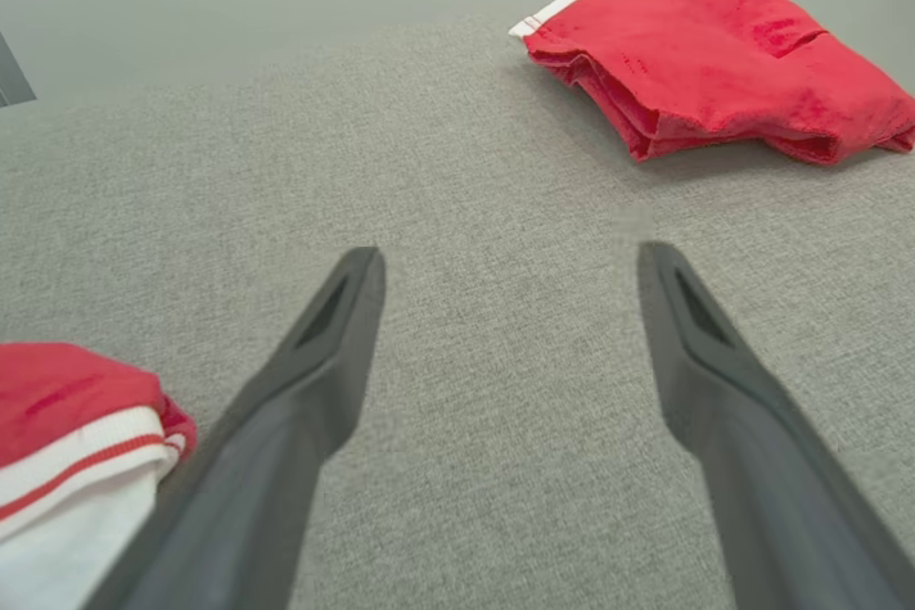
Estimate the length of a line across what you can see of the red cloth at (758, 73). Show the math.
Actual size ~ 16.1 cm
Edges: (548, 68), (888, 77)
Size in pixels = sqrt((888 - 548)**2 + (77 - 68)**2) = 340 px
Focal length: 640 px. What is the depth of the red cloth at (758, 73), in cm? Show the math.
Distance from the camera = focal length * actual size / size in pixels = 640 * 16.1 / 340 = 30.3 cm
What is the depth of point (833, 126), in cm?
27.2
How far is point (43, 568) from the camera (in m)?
0.143
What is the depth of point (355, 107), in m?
0.352
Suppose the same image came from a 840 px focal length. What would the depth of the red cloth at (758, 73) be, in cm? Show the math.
Distance from the camera = focal length * actual size / size in pixels = 840 * 16.1 / 340 = 39.8 cm
